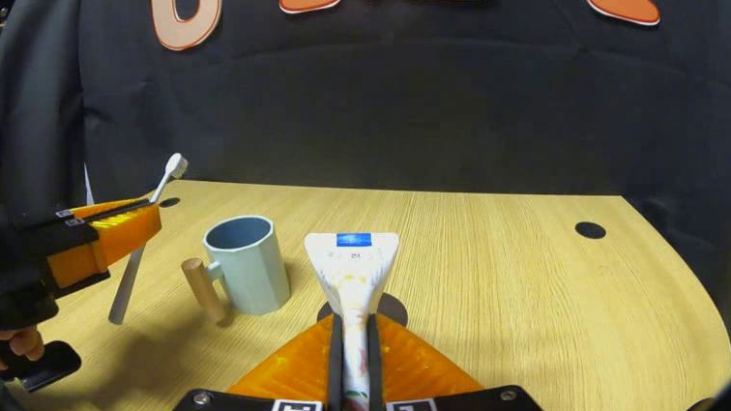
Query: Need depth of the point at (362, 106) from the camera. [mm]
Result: 498 millimetres.
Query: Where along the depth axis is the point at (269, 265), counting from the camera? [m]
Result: 0.283 metres.
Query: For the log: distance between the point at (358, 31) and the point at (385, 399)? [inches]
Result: 20.1 inches.
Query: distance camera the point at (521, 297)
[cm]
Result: 28.6 centimetres.
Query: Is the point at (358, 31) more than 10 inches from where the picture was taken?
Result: Yes.
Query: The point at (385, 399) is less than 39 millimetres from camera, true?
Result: No.
